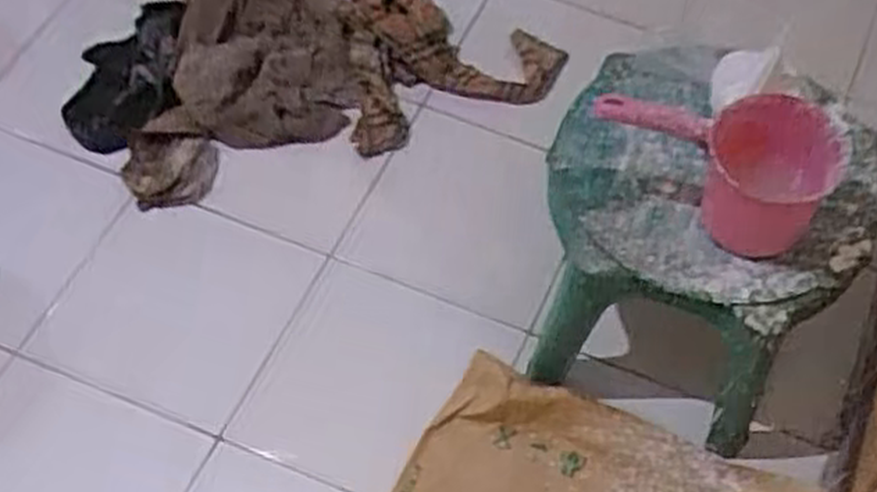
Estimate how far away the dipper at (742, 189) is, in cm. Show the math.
Edges: (598, 117), (834, 117)
Real size ≈ 24.6 cm
Size in the image = 834 - 598 = 236 px
Focal length ≈ 950 px
Distance from the camera = focal length * real size / size in the image = 950 * 24.6 / 236 = 99.0 cm
